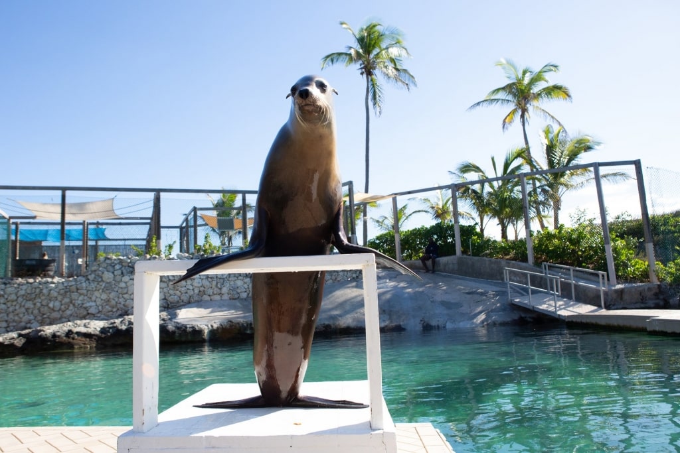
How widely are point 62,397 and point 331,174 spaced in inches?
220

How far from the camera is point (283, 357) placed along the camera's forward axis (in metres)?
3.27

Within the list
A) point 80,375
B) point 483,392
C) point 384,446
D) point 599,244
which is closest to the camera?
point 384,446

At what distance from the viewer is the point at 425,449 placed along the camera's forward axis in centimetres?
346

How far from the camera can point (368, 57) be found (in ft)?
78.8

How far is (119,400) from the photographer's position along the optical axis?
643 centimetres

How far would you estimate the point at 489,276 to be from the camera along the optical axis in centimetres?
1648

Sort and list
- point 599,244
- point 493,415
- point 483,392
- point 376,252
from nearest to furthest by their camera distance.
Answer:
point 376,252, point 493,415, point 483,392, point 599,244

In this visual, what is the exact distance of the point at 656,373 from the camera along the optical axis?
6.22m

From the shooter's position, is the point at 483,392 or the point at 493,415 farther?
the point at 483,392

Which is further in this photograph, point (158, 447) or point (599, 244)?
point (599, 244)

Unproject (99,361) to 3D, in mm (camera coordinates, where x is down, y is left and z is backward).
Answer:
(2515, 4492, -9734)

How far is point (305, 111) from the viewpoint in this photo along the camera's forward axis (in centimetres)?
280

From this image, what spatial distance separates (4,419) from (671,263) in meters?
13.9

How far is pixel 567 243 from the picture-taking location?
1583 centimetres

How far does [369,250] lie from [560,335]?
8.76 metres

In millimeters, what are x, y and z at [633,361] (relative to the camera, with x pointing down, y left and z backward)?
(1839, -4009, -7117)

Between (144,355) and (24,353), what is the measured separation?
10.8 meters

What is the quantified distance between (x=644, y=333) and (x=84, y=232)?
44.9ft

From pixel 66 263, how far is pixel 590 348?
1311cm

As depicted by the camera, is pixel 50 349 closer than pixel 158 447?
No

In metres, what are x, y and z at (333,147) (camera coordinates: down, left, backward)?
(-0.47, 0.04, -3.11)

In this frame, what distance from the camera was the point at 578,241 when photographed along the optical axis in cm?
1559
